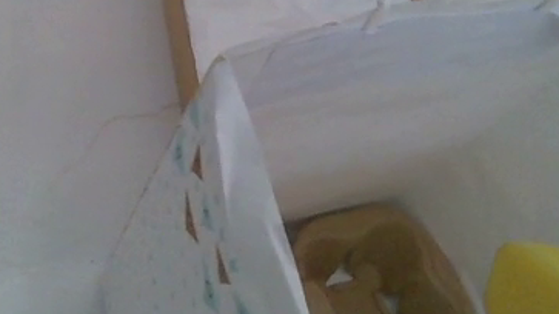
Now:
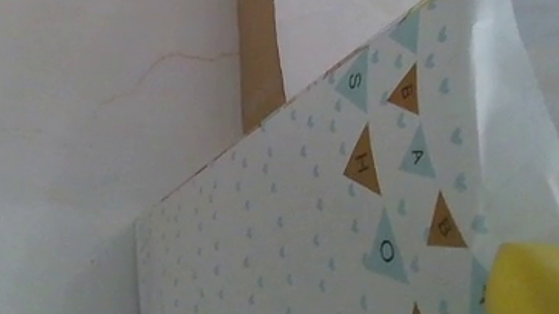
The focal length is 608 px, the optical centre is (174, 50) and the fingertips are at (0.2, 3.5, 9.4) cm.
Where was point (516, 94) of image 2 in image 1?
[247, 163]
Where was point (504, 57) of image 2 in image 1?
[239, 135]
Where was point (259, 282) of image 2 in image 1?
out of view
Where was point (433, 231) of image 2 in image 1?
[219, 272]
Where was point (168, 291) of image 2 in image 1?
out of view
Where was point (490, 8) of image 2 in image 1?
[227, 98]
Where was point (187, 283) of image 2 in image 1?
out of view
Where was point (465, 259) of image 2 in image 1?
[232, 293]
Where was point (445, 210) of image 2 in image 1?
[220, 256]
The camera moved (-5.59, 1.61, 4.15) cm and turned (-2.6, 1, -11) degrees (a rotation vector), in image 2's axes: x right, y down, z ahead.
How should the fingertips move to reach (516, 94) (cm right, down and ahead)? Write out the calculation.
Match in image 1: (247, 163)
Lens distortion: small
Corrected for the turn = (247, 163) rotated by (2.6, -1, 11) degrees = (216, 145)
Shift in x = 216 - 516 = -300 px
Pixels from centre = 216 - 174 = 42 px
Depth = (focal length · move right - pixels from centre · move ahead) / shift = (608 · (-5.59) - 42 · 4.15) / (-300) = (-3398.72 - 174.3) / (-300) = -3573.02 / (-300) = 11.9 cm
Right of the camera = (x - centre x) · depth / focal length = (516 - 174) · 11.9 / 608 = 6.7 cm
Down from the camera = (y - centre y) · depth / focal length = (94 - 50) · 11.9 / 608 = 0.9 cm
Offset = (right, down, depth) - fingertips = (6.7, 0.9, 11.9) - (0.2, 3.5, 9.4) = (6.5, -2.6, 2.5) cm
Between the fingers? no
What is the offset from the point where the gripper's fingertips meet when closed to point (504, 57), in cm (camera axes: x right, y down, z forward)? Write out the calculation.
Match in image 1: (239, 135)
Lens distortion: small
Corrected for the turn = (239, 135) rotated by (2.6, -1, 11) degrees = (213, 117)
Shift in x = 213 - 504 = -291 px
Pixels from centre = 213 - 174 = 39 px
Depth = (focal length · move right - pixels from centre · move ahead) / shift = (608 · (-5.59) - 39 · 4.15) / (-291) = (-3398.72 - 161.85) / (-291) = -3560.57 / (-291) = 12.2 cm
Right of the camera = (x - centre x) · depth / focal length = (504 - 174) · 12.2 / 608 = 6.6 cm
Down from the camera = (y - centre y) · depth / focal length = (57 - 50) · 12.2 / 608 = 0.1 cm
Offset = (right, down, depth) - fingertips = (6.6, 0.1, 12.2) - (0.2, 3.5, 9.4) = (6.4, -3.4, 2.8) cm
Between the fingers? no
